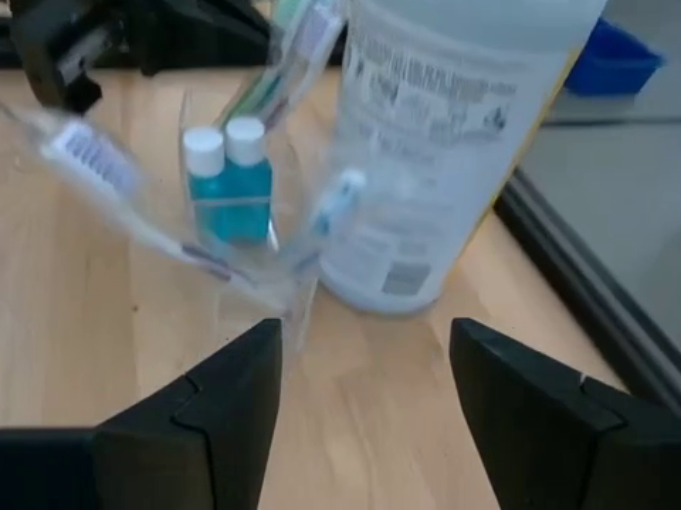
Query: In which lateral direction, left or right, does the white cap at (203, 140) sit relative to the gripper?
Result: left
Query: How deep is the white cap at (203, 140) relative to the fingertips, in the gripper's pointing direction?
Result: 0.166 m
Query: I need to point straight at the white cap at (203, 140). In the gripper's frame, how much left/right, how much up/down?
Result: 0.077 m left, 0.027 m up
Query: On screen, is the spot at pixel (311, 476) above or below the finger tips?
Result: below
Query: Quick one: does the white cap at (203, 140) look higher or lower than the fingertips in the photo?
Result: higher
